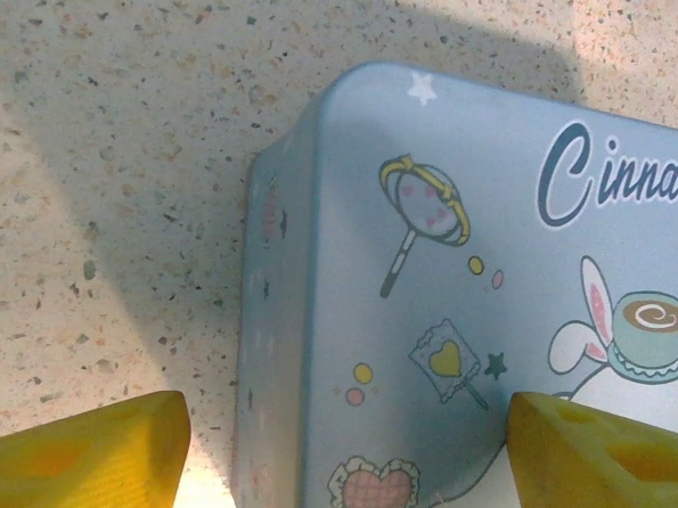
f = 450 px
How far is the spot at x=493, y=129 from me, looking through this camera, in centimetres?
8.6 cm
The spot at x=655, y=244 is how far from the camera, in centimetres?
10.5 cm
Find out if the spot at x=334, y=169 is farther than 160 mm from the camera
No
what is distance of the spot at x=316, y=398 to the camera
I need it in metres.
0.077 m
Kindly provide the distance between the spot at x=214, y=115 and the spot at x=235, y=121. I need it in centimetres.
0.6 cm
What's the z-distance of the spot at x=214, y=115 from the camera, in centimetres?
13.8 cm
